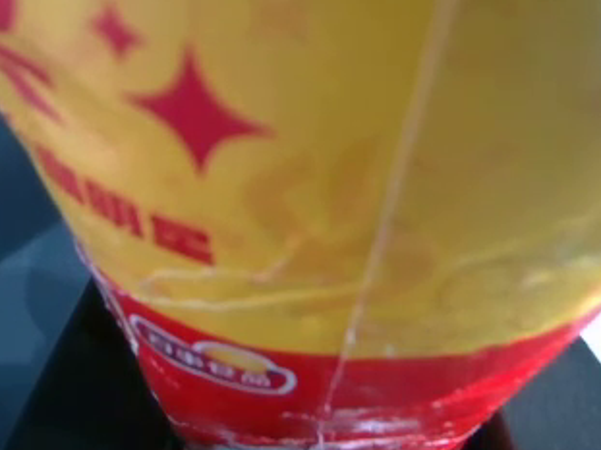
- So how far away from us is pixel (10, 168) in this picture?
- 29.9 centimeters.
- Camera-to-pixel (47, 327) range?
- 26.0 centimeters.
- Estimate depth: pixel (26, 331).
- 25.7 centimeters.
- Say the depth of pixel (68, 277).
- 27.3 centimeters.
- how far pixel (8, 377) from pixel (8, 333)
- 1.9 centimeters.
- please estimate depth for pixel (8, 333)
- 25.5 centimeters.
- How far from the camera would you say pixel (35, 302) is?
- 26.5 centimeters.
